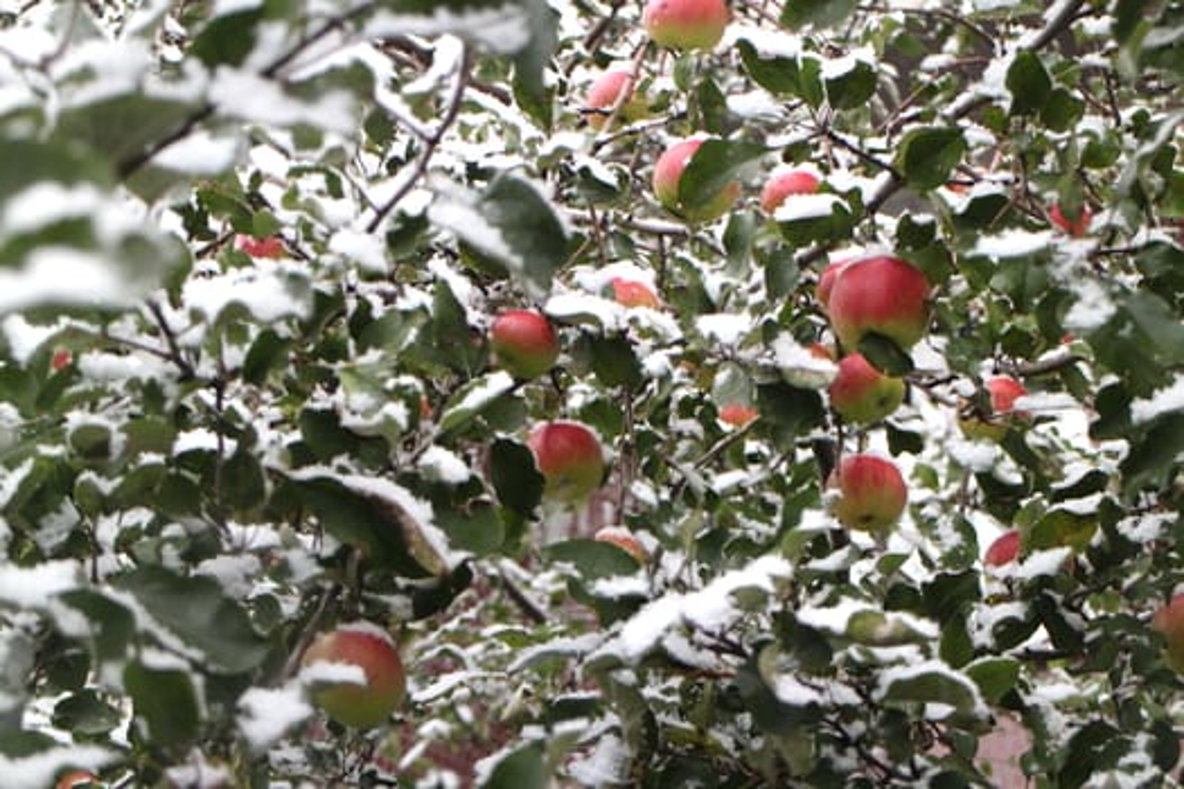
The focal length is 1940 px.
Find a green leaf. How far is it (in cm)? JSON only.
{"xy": [199, 616], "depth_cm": 101.9}
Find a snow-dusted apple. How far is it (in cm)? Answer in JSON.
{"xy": [878, 300], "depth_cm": 130.8}
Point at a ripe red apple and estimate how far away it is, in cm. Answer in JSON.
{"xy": [373, 668], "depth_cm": 119.0}
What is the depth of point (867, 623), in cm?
109.4
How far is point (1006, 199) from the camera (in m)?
1.265
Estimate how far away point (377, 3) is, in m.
0.862
